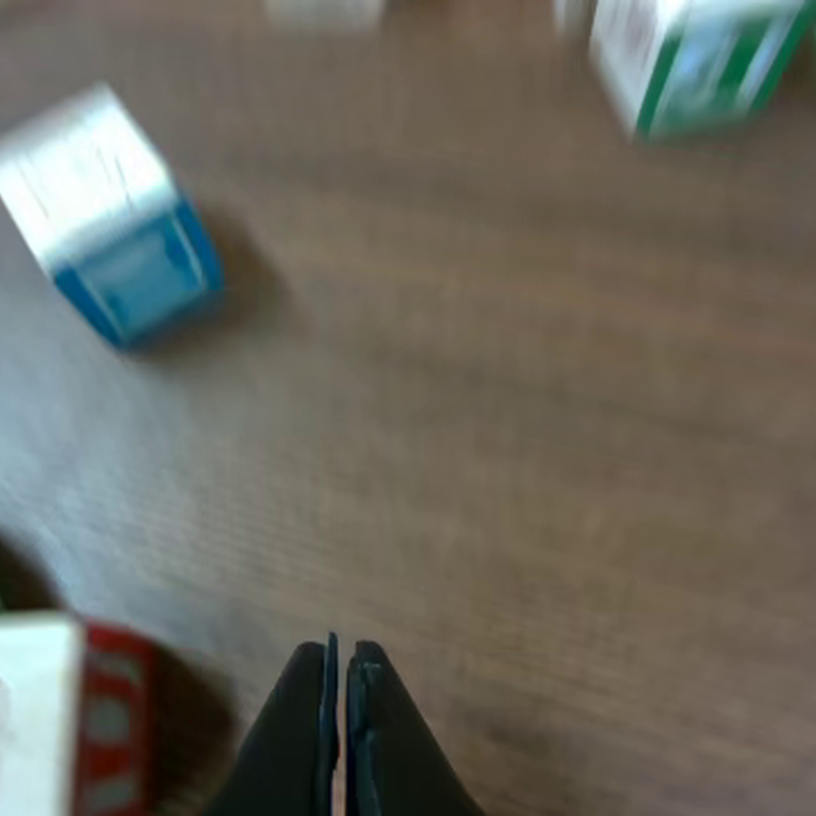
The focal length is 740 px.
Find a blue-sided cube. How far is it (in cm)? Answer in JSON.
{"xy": [98, 205], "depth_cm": 13.6}
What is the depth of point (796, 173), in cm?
15.5
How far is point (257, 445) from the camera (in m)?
0.146
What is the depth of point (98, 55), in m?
0.201
